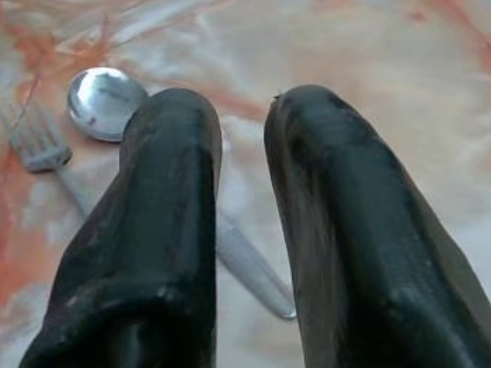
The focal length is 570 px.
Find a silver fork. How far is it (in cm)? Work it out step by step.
Location: (42, 150)
Endpoints: (29, 170), (68, 146)
Apparent size = √((68 − 29)² + (170 − 146)²) = 46 px
Real size ≈ 2.3 cm
Distance = focal length × real size / apparent size = 570 × 2.3 / 46 = 28.5 cm
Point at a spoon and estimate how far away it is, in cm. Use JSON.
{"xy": [105, 97], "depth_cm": 28.2}
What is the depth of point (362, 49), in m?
0.33
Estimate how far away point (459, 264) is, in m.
0.07
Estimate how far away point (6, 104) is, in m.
0.33
